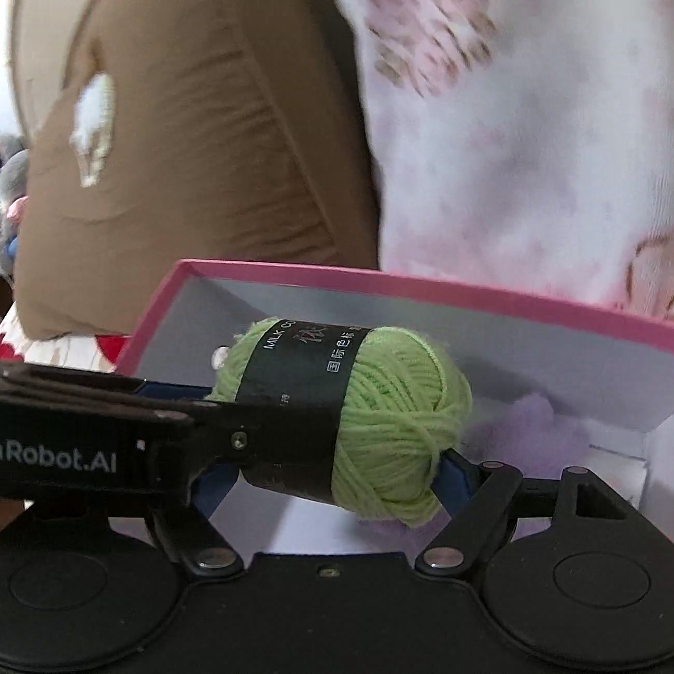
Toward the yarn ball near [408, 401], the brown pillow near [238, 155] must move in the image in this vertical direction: down.
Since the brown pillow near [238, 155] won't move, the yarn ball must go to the left in the image to meet it.
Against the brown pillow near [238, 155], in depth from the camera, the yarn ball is closer.
